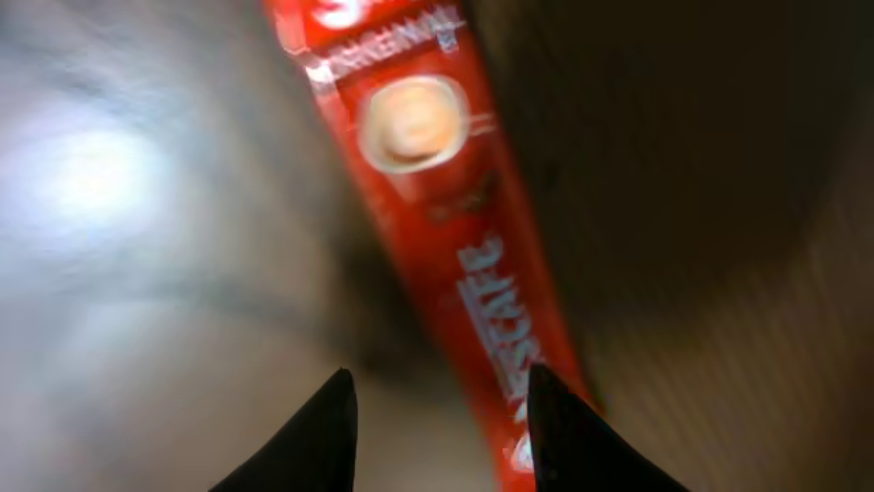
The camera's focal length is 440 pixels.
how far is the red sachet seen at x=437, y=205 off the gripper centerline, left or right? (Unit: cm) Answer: right by 0.1 cm
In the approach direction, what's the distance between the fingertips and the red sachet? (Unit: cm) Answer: 1.0 cm
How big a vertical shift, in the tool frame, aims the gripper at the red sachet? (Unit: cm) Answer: up by 4.2 cm
